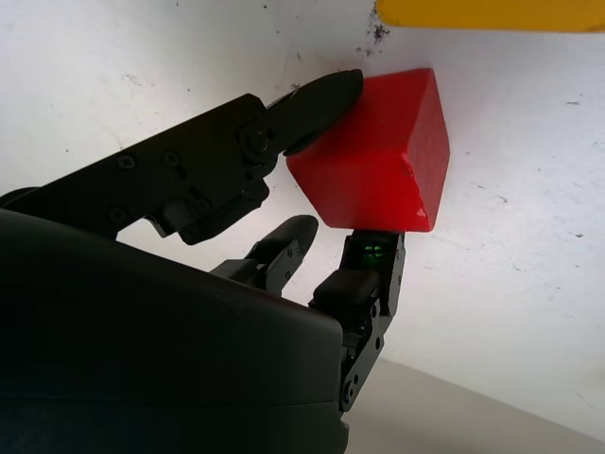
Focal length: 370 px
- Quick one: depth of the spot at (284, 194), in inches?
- Approximately 10.6 in.
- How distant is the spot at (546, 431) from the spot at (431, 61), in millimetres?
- I get 797 mm.
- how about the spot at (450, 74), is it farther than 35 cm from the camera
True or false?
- False.
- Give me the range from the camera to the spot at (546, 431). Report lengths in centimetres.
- Close to 67.9 cm.
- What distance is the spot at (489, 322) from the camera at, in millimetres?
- Around 345 mm.
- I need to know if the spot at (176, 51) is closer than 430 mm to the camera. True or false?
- True.
